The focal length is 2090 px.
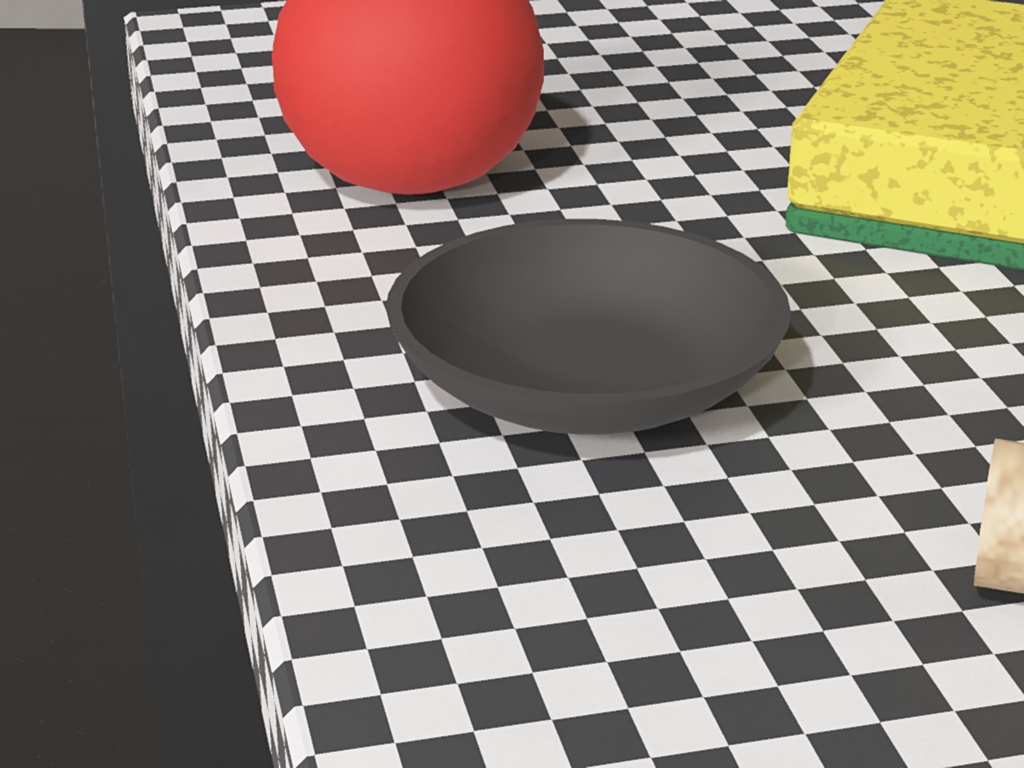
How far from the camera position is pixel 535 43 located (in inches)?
18.91

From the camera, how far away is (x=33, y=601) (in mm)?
1941

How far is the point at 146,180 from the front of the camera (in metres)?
0.69

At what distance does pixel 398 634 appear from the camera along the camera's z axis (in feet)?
1.12

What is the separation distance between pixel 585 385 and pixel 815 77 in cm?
19.1

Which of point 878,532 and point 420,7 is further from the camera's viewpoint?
point 420,7

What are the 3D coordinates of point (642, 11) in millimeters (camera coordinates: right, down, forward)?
(38, -109, 612)

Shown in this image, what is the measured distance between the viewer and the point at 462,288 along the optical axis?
0.43 metres

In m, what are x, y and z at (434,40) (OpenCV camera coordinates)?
(-0.017, -0.076, 0.460)

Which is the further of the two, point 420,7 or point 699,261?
point 420,7

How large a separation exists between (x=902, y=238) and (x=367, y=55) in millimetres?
126

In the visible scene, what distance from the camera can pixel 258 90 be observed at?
55.6 centimetres

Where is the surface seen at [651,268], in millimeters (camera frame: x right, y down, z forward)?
(29, -24, 436)

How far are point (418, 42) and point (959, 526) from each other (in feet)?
0.55

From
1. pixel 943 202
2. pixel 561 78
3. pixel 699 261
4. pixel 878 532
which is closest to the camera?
pixel 878 532

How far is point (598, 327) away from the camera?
42.9cm

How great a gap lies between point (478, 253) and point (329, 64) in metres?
0.06

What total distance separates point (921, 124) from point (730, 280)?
70 mm

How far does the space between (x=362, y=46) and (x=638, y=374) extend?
105 millimetres

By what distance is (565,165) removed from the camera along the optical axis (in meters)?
0.51

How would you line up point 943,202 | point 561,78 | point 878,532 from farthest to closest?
1. point 561,78
2. point 943,202
3. point 878,532

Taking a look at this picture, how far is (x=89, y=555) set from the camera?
6.587 ft

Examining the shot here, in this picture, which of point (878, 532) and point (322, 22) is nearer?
point (878, 532)
